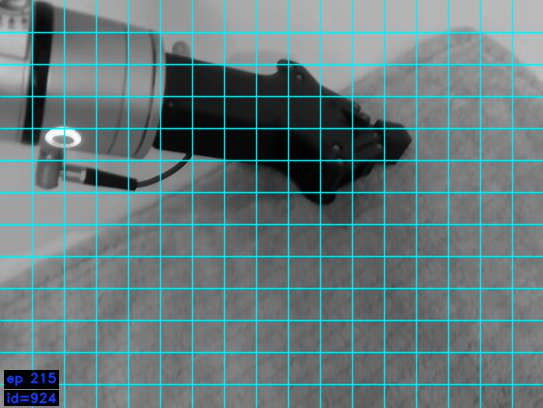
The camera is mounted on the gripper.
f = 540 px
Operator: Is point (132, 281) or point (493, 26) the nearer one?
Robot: point (132, 281)
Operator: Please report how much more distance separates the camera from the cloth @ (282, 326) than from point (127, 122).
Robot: 50 millimeters
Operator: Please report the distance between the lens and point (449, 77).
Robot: 336 millimeters
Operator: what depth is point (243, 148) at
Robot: 250 millimeters
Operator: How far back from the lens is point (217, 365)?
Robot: 264 millimeters
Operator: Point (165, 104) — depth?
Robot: 223 millimeters
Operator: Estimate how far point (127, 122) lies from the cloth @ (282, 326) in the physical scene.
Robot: 125 millimeters
